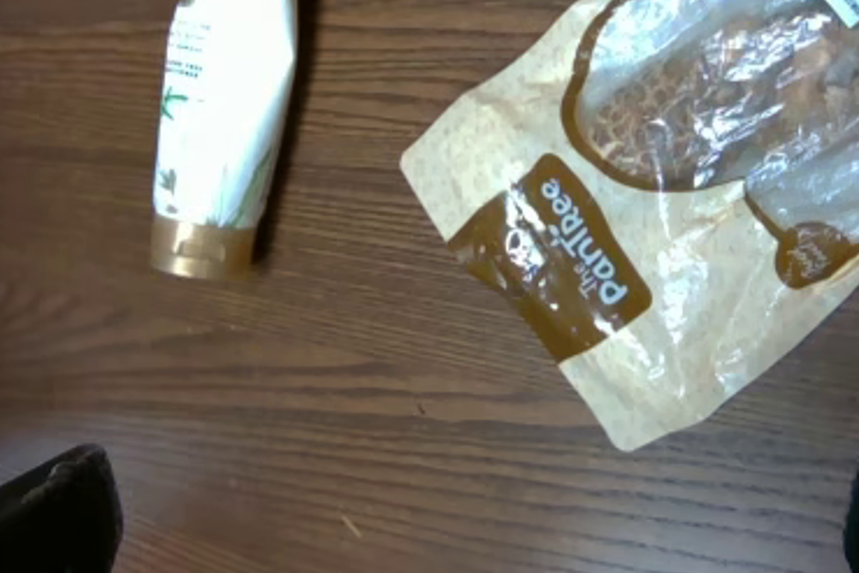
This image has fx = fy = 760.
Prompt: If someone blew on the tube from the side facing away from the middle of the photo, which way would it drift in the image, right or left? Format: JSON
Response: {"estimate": "right"}

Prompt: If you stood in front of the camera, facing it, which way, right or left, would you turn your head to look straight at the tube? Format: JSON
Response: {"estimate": "right"}

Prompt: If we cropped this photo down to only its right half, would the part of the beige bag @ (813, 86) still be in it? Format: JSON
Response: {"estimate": "yes"}

